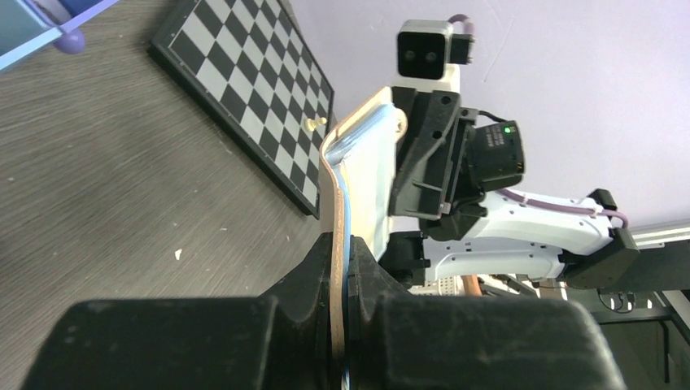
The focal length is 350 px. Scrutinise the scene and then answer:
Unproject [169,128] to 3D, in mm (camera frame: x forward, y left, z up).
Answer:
(341, 171, 65)

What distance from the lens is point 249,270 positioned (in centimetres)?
39.9

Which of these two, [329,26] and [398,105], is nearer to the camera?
[398,105]

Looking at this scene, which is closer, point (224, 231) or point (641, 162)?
point (224, 231)

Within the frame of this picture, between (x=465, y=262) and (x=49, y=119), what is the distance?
19.52 inches

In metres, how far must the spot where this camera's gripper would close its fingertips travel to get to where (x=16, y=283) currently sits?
0.205

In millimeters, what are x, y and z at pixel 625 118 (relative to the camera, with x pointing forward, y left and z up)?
(679, -547, 152)

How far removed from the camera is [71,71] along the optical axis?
0.266 m

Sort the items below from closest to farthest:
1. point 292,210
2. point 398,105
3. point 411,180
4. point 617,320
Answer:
point 411,180, point 398,105, point 292,210, point 617,320

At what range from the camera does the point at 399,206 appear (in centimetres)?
22.4

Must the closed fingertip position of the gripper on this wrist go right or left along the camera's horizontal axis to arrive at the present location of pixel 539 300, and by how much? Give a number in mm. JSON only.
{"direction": "right", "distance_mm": 22}

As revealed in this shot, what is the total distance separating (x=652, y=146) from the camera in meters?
0.693

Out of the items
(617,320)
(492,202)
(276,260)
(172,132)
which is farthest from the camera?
(617,320)

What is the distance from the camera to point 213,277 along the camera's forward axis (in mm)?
349

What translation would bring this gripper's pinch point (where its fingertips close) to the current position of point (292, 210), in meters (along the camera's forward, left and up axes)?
(0.364, 0.074, -0.002)

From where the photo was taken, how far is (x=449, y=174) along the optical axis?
278 millimetres

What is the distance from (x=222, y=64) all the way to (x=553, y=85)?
0.613 meters

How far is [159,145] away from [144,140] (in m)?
0.016

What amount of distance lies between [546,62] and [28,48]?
2.448 feet

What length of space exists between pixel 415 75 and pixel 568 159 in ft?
1.962

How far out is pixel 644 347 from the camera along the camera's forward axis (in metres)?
4.164

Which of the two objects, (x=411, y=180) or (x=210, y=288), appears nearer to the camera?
(x=411, y=180)

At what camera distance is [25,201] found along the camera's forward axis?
22.1 cm

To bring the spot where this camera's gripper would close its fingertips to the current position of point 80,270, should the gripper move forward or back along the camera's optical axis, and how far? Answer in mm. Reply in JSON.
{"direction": "forward", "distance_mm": 92}

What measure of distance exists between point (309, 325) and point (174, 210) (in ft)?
0.994

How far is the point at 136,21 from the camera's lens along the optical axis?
331mm

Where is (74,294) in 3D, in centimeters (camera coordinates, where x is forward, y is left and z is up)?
(23.4, 18.2, -6.7)
